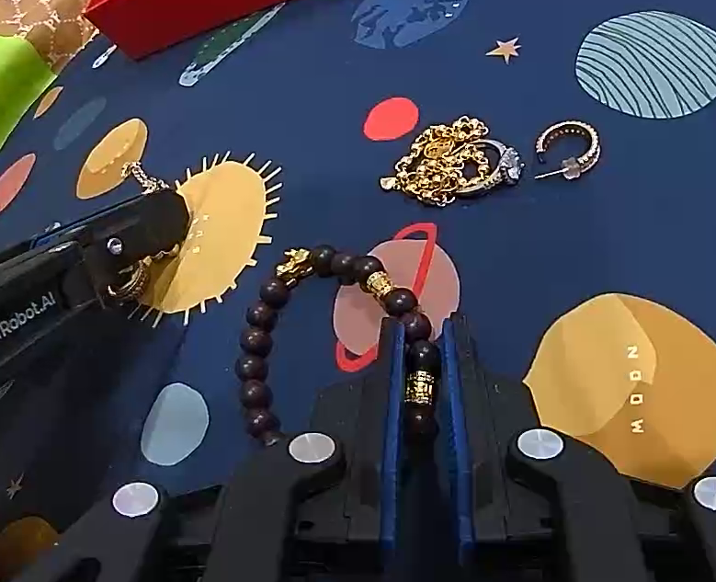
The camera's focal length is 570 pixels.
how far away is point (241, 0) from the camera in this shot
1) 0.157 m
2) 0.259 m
2) 0.259 m
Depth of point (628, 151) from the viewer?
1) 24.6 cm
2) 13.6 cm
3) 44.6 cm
2) 13.6 cm
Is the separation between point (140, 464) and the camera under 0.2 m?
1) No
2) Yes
2) Yes
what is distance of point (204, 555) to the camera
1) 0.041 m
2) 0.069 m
2) 0.069 m
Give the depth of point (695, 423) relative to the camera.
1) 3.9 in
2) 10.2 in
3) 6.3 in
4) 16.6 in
1) 3.9 in
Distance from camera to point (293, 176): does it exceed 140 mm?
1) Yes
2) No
1) Yes
